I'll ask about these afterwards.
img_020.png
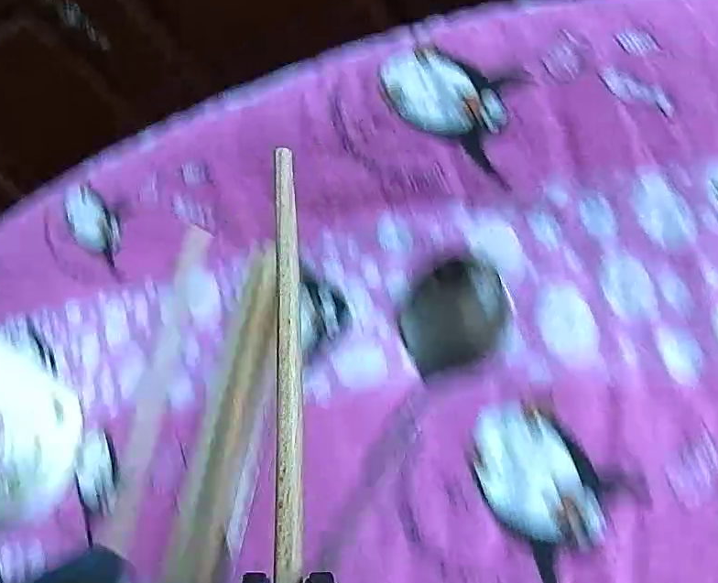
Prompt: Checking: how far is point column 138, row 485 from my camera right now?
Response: approximately 21 cm

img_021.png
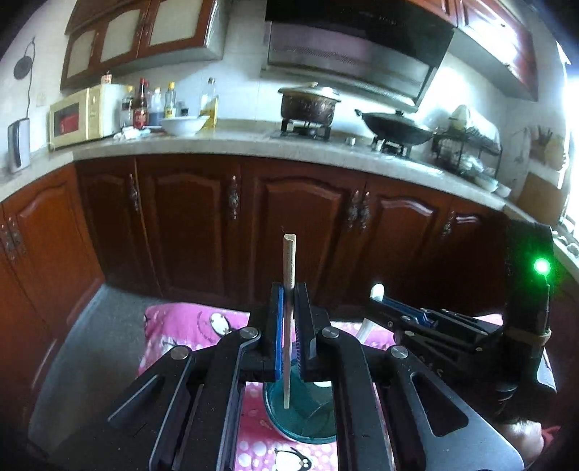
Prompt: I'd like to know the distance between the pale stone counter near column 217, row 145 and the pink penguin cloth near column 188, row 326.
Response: approximately 51 cm

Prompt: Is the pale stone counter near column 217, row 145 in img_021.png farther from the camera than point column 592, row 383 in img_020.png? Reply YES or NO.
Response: YES

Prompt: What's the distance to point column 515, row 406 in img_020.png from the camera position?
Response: approximately 17 cm

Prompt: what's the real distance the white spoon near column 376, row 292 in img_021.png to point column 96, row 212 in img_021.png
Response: approximately 108 cm

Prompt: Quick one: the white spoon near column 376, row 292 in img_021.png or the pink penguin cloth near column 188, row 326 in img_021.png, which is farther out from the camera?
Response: the pink penguin cloth

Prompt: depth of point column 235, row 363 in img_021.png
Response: approximately 6 cm

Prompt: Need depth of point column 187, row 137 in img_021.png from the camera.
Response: approximately 62 cm

